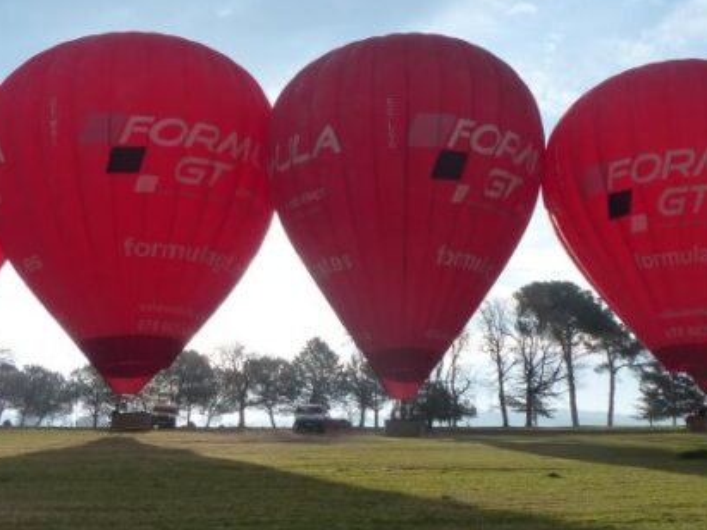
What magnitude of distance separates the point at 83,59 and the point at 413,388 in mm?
13620

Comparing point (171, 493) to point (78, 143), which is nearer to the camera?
point (171, 493)

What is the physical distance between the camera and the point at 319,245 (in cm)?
2949

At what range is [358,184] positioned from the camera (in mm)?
28066

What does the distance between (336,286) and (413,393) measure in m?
3.85

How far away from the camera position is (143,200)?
28.5 meters

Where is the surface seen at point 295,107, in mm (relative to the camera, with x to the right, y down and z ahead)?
(-1707, -4576, 29655)

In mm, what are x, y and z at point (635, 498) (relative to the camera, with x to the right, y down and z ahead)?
(4113, 3402, 15135)

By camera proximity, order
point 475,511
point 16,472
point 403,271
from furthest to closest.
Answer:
point 403,271 > point 16,472 > point 475,511

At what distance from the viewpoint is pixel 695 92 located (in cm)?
3010

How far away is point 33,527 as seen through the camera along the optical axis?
11283mm

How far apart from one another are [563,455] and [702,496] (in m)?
11.5

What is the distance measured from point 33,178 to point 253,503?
17.9m

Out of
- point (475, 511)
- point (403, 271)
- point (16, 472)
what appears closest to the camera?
point (475, 511)

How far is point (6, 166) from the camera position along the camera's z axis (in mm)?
29717

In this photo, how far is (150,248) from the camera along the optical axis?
28.8 m

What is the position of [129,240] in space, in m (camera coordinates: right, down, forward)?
(-6.30, -0.71, 28.61)

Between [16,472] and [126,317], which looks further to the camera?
[126,317]

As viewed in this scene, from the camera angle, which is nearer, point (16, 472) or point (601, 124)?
point (16, 472)

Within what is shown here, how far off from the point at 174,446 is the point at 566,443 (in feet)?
45.6

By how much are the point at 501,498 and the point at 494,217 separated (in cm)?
1529

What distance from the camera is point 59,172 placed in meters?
28.6

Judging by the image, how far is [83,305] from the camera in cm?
2937
